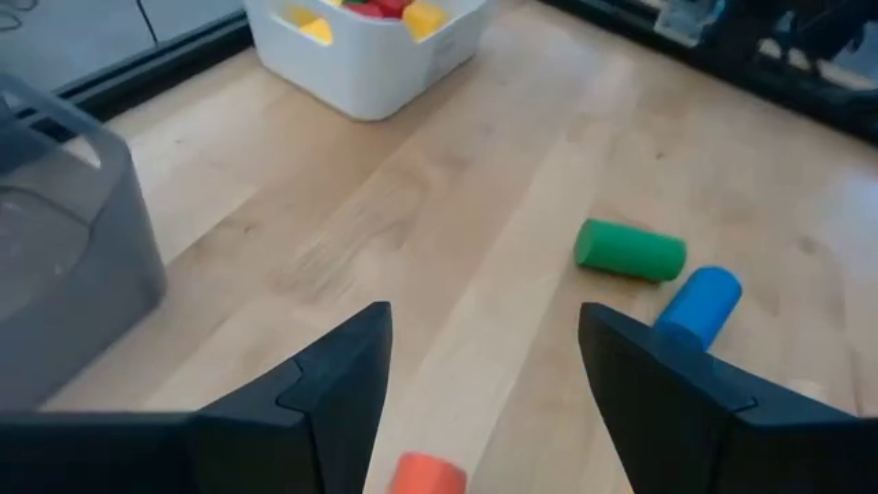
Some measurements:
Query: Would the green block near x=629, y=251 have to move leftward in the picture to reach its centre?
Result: yes
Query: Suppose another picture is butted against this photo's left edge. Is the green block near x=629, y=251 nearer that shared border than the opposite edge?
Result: no
